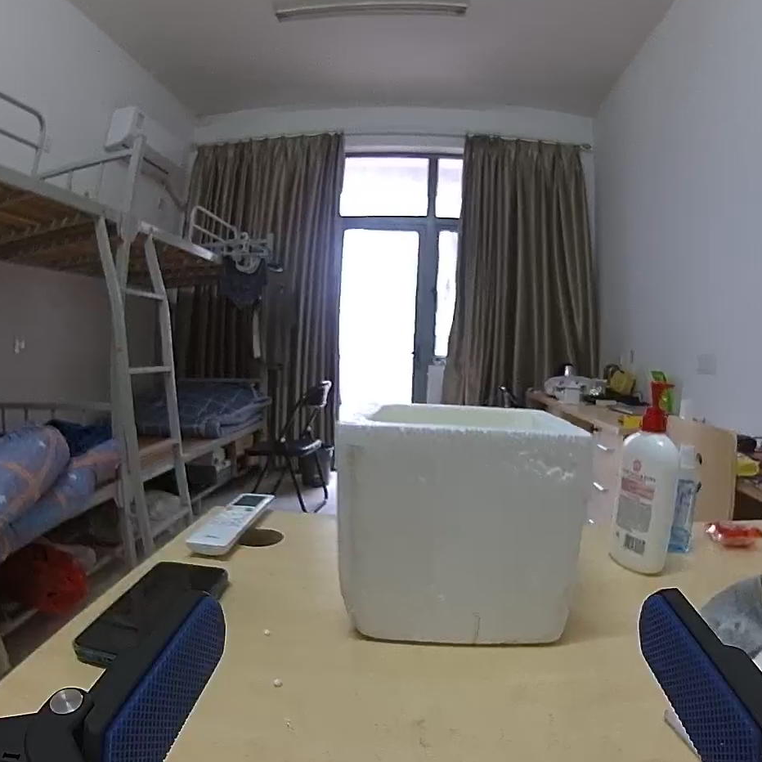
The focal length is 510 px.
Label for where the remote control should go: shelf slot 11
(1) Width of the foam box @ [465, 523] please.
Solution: 17.1 centimetres.
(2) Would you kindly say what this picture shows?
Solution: The picture shows a gripper facing a foam box on a table in a room with bunk beds, curtains and a bright glass door.
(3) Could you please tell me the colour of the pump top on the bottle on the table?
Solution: The pump top is red.
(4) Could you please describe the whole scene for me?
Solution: A wooden table in a dormitory-style room holds a white foam box, a phone, a remote control and a white pump bottle, with two blue-padded gripper fingers in the foreground. Metal bunk beds with a ladder stand on the left, and more desk space cluttered with items runs along the right wall. At the back, long curtains hang on both sides of a bright glass door, with a dark chair nearby.
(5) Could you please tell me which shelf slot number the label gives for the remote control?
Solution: The label gives shelf slot 11.
